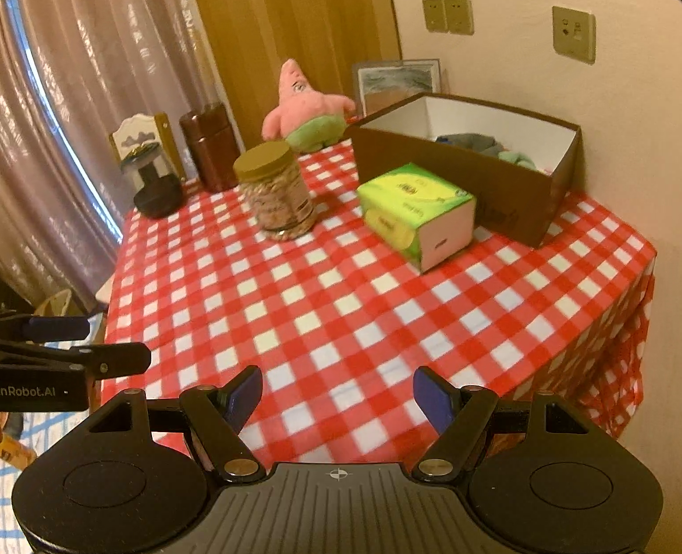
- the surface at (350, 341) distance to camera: 36.7 cm
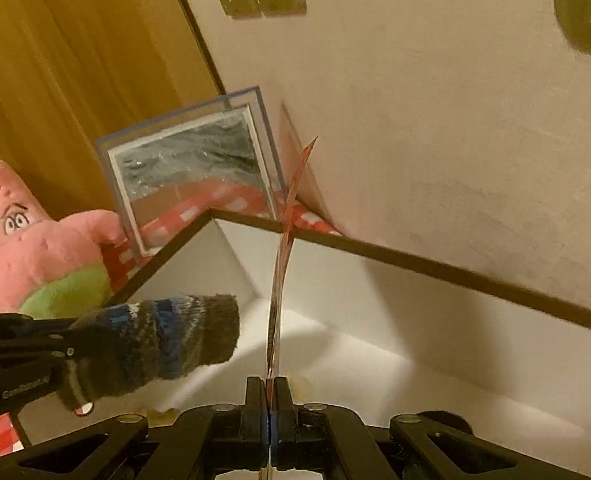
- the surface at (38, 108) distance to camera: 48.1 cm
